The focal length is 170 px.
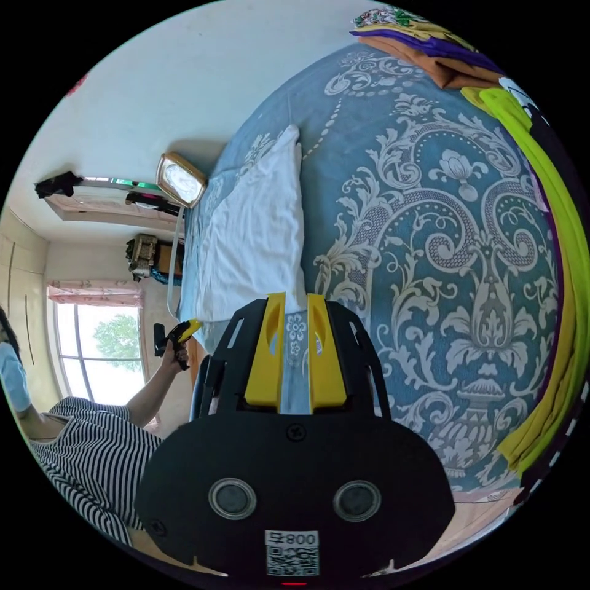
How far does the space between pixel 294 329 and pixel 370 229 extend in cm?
18.5

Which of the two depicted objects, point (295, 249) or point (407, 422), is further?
point (295, 249)

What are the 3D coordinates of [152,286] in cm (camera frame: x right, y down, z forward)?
(-293.5, -26.2, 275.9)

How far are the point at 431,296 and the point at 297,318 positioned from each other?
0.191 m

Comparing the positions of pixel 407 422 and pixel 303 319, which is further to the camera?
pixel 303 319

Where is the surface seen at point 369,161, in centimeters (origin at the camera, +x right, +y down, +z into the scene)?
(10.1, -19.3, 18.3)

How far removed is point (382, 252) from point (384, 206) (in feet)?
0.192

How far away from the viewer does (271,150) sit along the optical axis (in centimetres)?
38.1

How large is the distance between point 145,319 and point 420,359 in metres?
4.115

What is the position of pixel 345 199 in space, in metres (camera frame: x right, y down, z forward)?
(0.068, -0.142, 0.216)

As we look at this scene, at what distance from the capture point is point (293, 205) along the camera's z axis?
0.274 m

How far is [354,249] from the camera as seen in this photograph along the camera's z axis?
0.206 meters

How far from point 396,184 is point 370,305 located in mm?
154

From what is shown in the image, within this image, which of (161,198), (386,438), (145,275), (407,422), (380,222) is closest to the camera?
(386,438)

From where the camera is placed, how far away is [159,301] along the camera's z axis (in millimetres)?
2885

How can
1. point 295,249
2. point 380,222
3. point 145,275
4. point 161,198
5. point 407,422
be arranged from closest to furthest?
point 407,422, point 380,222, point 295,249, point 161,198, point 145,275

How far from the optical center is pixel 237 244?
17.61 inches

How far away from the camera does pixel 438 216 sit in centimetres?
13.0

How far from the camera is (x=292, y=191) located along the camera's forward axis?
0.278 m

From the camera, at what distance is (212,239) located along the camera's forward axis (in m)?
0.663

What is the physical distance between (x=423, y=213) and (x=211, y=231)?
794 millimetres

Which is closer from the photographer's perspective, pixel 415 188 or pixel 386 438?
pixel 386 438

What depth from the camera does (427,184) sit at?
0.439ft
